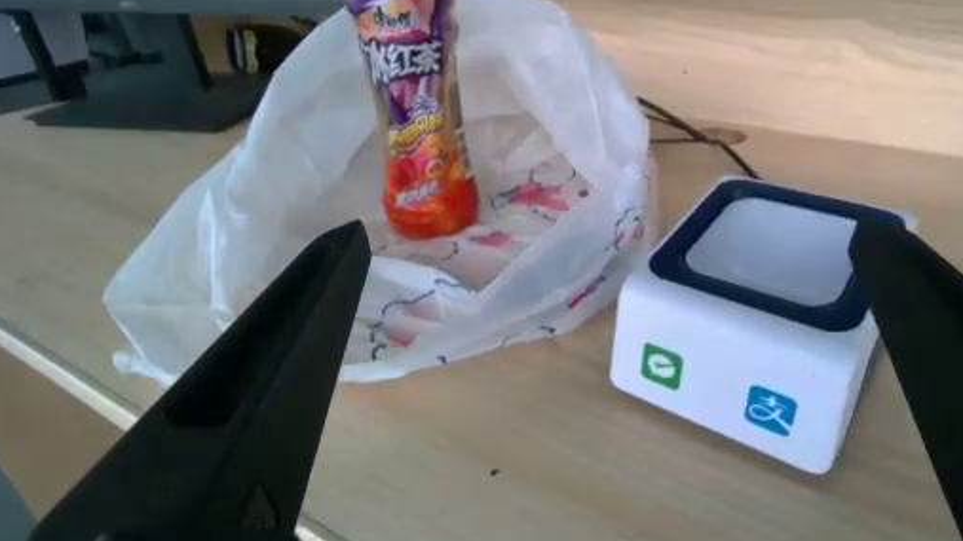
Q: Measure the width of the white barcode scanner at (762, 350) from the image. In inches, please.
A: About 3.8in.
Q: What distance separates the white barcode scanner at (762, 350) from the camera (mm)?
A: About 237mm.
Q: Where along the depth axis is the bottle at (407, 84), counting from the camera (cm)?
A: About 36.5cm.
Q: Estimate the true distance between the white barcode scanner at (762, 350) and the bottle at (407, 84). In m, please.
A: About 0.253m.
